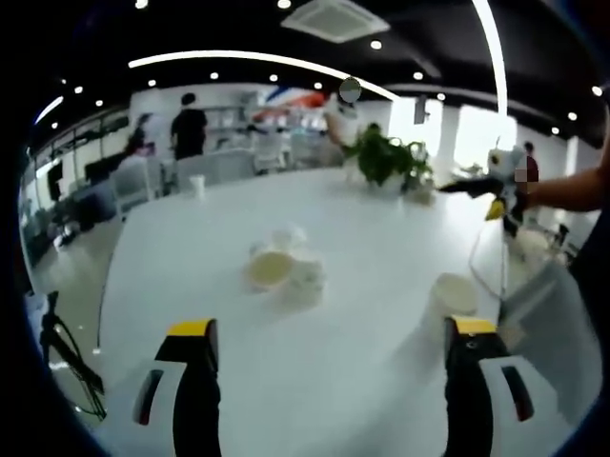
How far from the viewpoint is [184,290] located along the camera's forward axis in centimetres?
29.3

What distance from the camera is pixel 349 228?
0.562 m

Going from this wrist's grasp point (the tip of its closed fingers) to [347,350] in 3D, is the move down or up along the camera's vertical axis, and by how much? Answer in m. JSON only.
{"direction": "down", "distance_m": 0.104}

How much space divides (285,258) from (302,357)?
156 millimetres

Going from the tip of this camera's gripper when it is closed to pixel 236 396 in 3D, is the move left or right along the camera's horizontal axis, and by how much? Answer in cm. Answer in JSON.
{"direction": "left", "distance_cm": 9.8}

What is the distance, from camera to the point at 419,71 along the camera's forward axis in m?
3.108

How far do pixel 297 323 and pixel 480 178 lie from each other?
44.5 cm

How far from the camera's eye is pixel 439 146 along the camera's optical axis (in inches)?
177.23

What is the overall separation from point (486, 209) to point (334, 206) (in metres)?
0.932

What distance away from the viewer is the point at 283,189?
854 mm

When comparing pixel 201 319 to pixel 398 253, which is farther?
pixel 398 253

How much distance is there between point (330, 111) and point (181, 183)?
4.266 feet

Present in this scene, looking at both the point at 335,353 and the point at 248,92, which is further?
the point at 248,92

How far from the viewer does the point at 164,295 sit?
271 mm

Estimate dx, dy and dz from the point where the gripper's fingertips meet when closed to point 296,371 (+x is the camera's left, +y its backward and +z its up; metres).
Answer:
(0.031, -0.078, -0.116)

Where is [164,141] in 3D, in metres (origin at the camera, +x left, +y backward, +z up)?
(2.348, -2.037, 1.348)

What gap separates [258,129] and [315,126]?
171.2 centimetres

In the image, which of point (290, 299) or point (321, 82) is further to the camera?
point (321, 82)

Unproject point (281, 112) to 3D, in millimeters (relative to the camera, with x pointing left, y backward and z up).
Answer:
(1164, -4670, 3236)

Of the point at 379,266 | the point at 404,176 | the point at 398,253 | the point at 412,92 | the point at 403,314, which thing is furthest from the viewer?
the point at 412,92

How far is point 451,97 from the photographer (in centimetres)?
369.7

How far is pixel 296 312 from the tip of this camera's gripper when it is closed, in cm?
18.4

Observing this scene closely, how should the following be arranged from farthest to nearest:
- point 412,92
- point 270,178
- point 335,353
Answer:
point 412,92
point 270,178
point 335,353

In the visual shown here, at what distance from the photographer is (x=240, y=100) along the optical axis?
389.8cm

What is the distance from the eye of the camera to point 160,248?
1.296 ft

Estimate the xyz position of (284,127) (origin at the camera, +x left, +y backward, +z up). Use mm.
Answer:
(1083, -4828, 2844)

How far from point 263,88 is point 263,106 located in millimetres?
530
